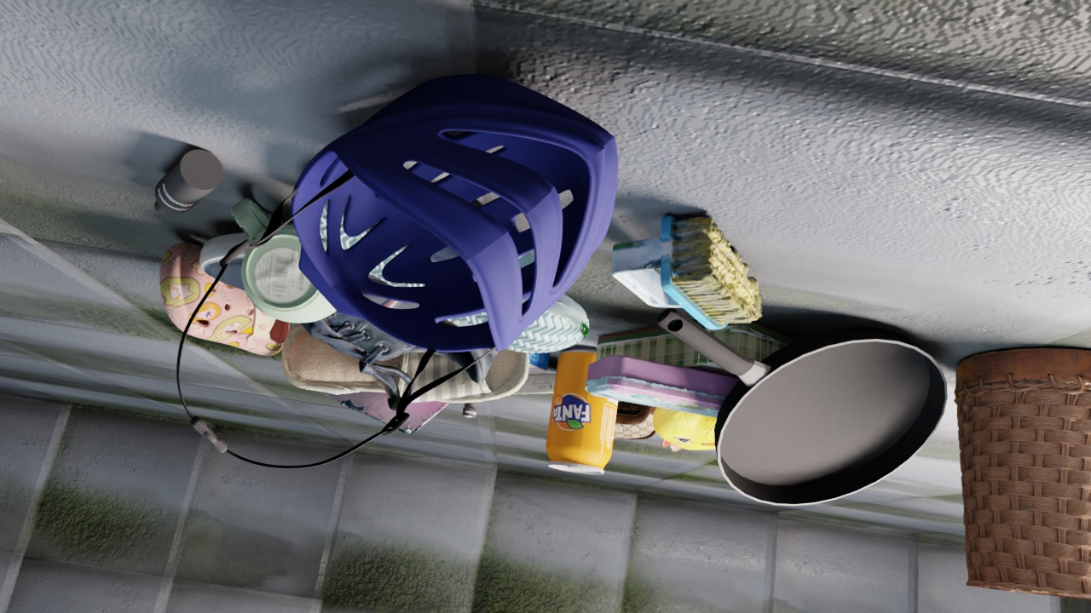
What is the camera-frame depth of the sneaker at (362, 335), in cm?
74.4
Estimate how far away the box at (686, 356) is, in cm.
83.1
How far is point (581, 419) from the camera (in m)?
0.906
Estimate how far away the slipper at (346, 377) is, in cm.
84.0
